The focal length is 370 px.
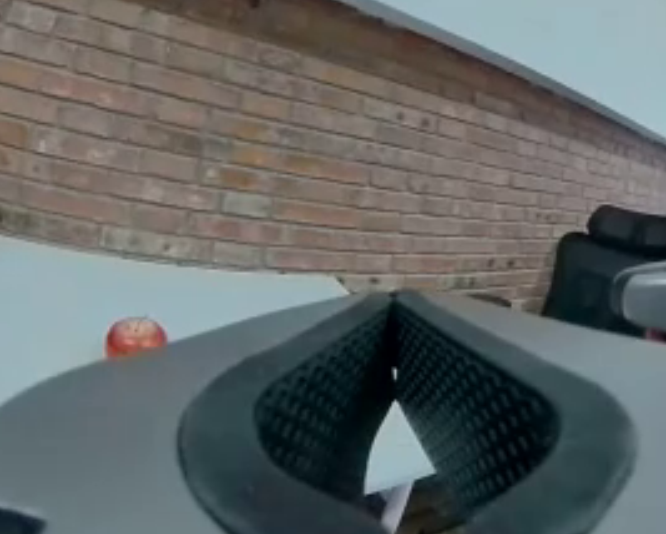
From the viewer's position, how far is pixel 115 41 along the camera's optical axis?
62.3cm

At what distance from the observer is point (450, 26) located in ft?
2.38

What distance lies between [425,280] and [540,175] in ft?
1.91

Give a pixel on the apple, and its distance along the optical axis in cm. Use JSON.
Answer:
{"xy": [133, 338], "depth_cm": 46.3}

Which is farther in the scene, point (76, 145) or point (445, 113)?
point (445, 113)

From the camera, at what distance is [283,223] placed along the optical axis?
2.967 ft

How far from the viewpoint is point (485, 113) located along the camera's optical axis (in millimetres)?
1012

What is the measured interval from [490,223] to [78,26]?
4.036 ft

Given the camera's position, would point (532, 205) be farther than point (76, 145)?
Yes

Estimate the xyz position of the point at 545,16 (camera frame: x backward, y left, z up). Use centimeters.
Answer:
(-82.0, -62.9, 70.5)

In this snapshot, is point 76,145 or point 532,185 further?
point 532,185

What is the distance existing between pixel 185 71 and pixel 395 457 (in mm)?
769

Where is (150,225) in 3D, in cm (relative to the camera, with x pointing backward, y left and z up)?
(-79.7, 38.9, 6.9)

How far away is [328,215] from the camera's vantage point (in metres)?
0.94

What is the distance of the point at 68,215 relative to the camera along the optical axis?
2.389ft

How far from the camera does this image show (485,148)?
1059 mm

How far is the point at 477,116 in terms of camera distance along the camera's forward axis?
100.4 cm

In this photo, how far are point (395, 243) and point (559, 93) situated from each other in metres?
0.78
